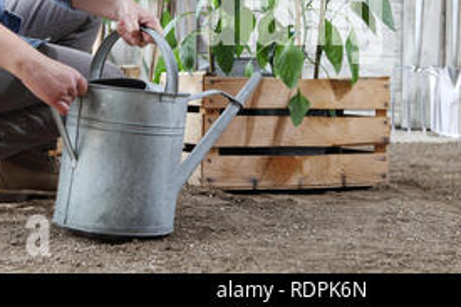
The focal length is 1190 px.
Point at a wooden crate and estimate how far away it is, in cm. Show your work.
Position in the image: (287, 145)
Edges: (185, 138), (389, 135)
Apparent size = sqrt((389 - 185)^2 + (138 - 135)^2) = 204 px
Physical size: about 49.8 cm
Distance from the camera = focal length * physical size / apparent size = 1190 * 49.8 / 204 = 290.5 cm
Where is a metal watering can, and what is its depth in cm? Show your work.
Position in the image: (131, 151)
Edges: (81, 232), (175, 59)
Apparent size = sqrt((175 - 81)^2 + (232 - 59)^2) = 197 px
Physical size: about 38.3 cm
Distance from the camera = focal length * physical size / apparent size = 1190 * 38.3 / 197 = 231.4 cm
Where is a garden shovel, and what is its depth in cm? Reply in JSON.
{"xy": [451, 76], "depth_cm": 424.6}
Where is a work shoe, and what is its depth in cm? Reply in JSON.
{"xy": [20, 178], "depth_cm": 271.3}
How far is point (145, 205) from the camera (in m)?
2.338
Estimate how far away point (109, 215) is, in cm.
232.0
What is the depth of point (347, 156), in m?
2.939
